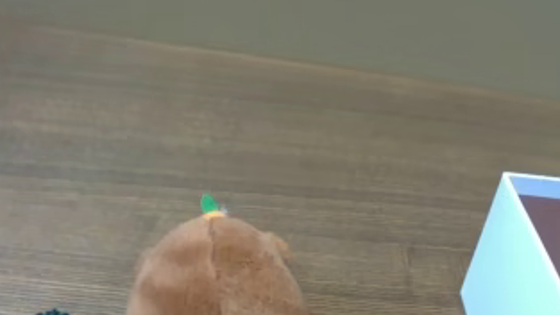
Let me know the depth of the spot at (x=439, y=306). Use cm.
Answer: 34.0 cm
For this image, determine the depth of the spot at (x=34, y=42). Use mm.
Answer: 590 mm
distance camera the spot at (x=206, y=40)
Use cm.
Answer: 62.2 cm
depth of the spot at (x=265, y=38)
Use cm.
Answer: 61.4 cm
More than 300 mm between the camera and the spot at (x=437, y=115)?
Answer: yes
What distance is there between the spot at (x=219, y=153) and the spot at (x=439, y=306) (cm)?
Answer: 20.5 cm
